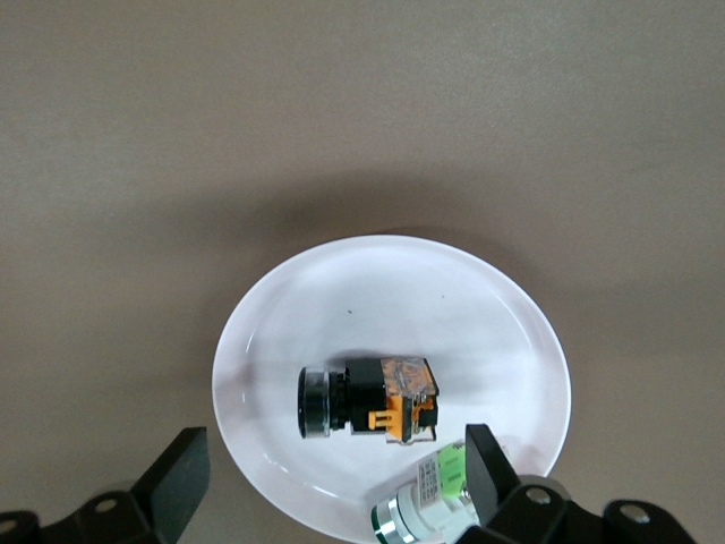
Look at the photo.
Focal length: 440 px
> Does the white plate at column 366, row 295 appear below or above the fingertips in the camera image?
above
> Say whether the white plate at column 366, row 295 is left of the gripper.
no
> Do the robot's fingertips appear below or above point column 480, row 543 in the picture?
above
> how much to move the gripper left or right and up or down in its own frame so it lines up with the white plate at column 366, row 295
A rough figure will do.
1 cm right; 4 cm up
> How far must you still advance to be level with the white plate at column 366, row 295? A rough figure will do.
7 cm
